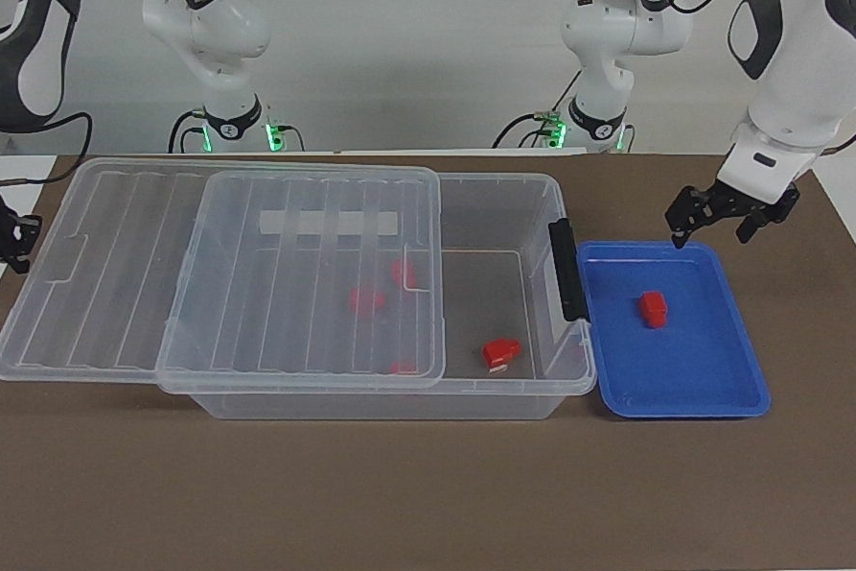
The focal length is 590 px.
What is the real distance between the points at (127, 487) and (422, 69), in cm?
140.8
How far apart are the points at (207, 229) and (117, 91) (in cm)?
121.0
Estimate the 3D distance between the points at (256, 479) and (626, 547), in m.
0.53
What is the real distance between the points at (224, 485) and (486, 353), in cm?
44.2
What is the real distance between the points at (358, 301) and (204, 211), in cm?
30.3
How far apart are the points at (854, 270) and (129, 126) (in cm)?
200.6
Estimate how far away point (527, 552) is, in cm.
80.4
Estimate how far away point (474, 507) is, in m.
0.84
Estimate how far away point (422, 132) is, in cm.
202.2
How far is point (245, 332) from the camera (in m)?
0.79
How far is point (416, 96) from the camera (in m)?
1.90
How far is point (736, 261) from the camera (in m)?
1.10
